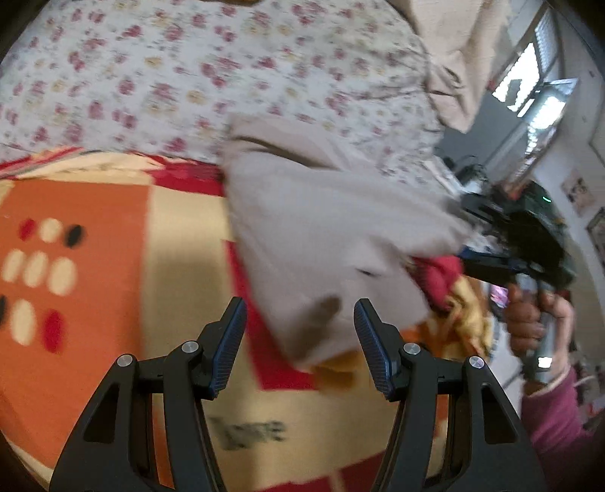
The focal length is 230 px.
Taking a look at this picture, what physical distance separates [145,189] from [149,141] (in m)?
0.095

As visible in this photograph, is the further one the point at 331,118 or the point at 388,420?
the point at 331,118

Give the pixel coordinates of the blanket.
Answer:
[94, 302]

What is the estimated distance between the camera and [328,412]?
167mm

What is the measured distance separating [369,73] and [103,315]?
628 millimetres

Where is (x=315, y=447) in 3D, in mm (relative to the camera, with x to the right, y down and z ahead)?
(14, 166, 141)

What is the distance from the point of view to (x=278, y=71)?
33.3 cm

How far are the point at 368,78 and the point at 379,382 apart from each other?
1.910ft

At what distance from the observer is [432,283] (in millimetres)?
362

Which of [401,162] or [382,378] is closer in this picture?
[382,378]

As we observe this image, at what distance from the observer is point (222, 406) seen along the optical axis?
0.137 m

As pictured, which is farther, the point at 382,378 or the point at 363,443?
the point at 363,443

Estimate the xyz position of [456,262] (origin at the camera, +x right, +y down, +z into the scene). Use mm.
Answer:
(295, 28, 365)

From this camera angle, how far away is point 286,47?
0.315m

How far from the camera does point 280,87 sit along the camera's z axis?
0.345m

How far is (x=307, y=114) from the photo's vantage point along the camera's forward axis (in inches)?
15.33

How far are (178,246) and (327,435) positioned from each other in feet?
0.741

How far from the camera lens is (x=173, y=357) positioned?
66 millimetres
